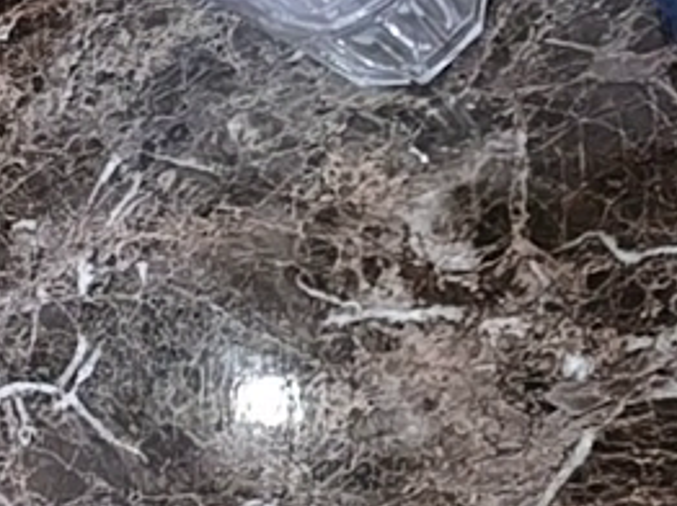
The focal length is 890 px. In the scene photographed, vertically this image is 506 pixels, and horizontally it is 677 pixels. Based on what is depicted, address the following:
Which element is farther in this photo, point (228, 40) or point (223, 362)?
point (228, 40)

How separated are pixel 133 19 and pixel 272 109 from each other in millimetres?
94

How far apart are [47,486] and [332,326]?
0.466 feet

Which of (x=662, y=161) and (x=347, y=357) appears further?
(x=347, y=357)

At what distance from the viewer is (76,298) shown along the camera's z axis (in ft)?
1.141

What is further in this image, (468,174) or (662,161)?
(468,174)

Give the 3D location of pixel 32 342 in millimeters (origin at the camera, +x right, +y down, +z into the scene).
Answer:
(-127, 38, 355)

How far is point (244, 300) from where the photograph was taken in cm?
30.9

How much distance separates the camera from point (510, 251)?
26.8cm

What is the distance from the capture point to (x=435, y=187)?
285 millimetres

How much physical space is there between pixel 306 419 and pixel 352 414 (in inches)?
0.68

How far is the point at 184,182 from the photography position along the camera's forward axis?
0.333m

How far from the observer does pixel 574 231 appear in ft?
0.851

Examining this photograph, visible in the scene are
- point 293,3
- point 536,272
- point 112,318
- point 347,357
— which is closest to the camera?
point 293,3

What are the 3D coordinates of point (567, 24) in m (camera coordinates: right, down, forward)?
(0.074, -0.074, 0.274)

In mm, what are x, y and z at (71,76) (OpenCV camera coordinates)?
(-120, -76, 379)

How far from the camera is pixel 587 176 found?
0.856ft

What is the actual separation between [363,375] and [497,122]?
0.302 ft

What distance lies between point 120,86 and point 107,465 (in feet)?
0.504

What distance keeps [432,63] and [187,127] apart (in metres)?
0.106

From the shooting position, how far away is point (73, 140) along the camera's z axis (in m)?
0.368

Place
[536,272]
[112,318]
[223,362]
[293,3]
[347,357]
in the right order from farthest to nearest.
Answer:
[112,318]
[223,362]
[347,357]
[536,272]
[293,3]

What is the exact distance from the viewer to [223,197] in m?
0.323
